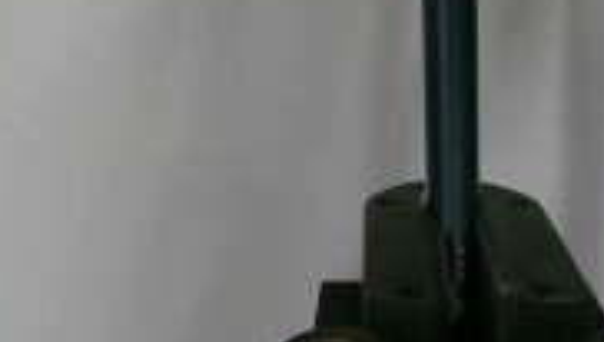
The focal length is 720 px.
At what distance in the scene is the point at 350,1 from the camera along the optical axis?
17.2 cm

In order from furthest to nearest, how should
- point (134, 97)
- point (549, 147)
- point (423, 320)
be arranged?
point (134, 97), point (549, 147), point (423, 320)

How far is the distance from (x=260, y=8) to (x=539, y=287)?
11.8 cm

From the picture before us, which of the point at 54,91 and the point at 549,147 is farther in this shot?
the point at 54,91

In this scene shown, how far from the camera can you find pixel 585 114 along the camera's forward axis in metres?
0.143

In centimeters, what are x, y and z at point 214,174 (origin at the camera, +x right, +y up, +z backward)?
(-1.8, -0.1, -15.7)

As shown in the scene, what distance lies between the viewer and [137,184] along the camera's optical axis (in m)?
0.160

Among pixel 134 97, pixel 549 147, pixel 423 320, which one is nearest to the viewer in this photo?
pixel 423 320

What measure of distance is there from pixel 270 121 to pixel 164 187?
2.7 centimetres

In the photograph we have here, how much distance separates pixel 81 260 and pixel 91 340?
0.70 inches

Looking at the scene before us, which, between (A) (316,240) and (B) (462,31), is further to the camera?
(A) (316,240)

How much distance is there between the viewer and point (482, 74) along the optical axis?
153 millimetres

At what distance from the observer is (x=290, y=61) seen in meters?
0.167

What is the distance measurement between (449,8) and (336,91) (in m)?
0.073

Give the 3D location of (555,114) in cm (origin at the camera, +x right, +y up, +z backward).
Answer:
(5.2, 1.2, -14.5)

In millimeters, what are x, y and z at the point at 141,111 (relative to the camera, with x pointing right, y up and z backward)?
(-35, 13, -170)

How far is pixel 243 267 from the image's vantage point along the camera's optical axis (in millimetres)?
144

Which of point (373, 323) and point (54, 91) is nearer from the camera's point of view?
point (373, 323)

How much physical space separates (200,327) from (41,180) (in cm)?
5.3

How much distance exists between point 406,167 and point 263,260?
0.034 metres

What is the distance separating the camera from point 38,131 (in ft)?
0.569

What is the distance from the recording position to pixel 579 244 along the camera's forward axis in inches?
5.10

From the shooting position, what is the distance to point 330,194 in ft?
0.485
